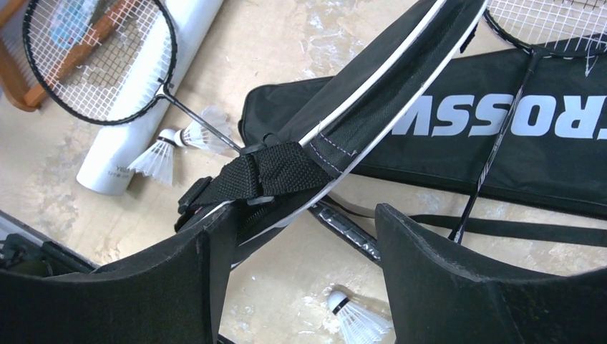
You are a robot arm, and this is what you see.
**Question:** What's the camera's distance to the point at <366, 180> in m?
**Answer:** Approximately 0.401 m

**Question:** Which is closest to the camera between the point at <561, 163> and the point at <113, 86>?
**Answer:** The point at <561, 163>

**Question:** How far do you reckon the point at <561, 163> is from the point at <113, 86> in m?
**Answer:** Approximately 0.563 m

**Question:** Could you estimate how far the point at <357, 211> is from the camera in m?
**Answer:** Approximately 0.402 m

**Question:** From where the camera sits, does the point at <54, 138> lie nearer than the point at <151, 170>? Answer yes or no.
**Answer:** No

